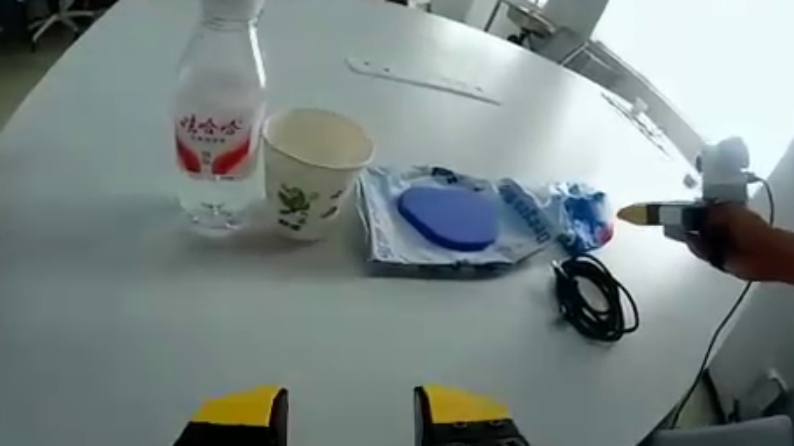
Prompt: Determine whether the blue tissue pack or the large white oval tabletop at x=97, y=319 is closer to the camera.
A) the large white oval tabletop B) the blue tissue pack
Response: A

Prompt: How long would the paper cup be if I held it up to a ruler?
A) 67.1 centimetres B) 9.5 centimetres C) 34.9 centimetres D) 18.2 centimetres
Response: B

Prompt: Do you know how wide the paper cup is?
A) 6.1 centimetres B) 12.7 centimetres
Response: A

